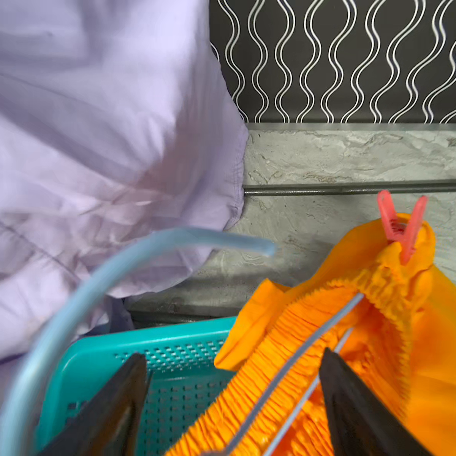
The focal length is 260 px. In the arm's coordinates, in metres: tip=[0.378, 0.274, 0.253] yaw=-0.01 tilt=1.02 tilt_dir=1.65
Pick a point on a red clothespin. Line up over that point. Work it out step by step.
Red clothespin: pixel (402, 233)
Spot straight below the gripper: (260, 380)
Offset right in the image: about 0.118 m
Offset up in the image: about 0.092 m
Image right, in the arm's axes = (cos(yaw), sin(yaw)) = (cos(-0.01), sin(-0.01)) = (1.000, -0.010)
Image up, in the arm's axes = (-sin(yaw), cos(yaw)) = (0.010, 1.000)
Move = offset right * image right + offset up * image up = 0.118 * (1.000, -0.010) + 0.092 * (0.010, 1.000) = (0.119, 0.091) m
Goal = tip + move = (0.378, 0.274) + (0.119, 0.091) = (0.497, 0.365) m
Distance to move = sqrt(0.119^2 + 0.091^2) = 0.150 m
Already lined up (within 0.02 m)? 0.150 >= 0.02, so no
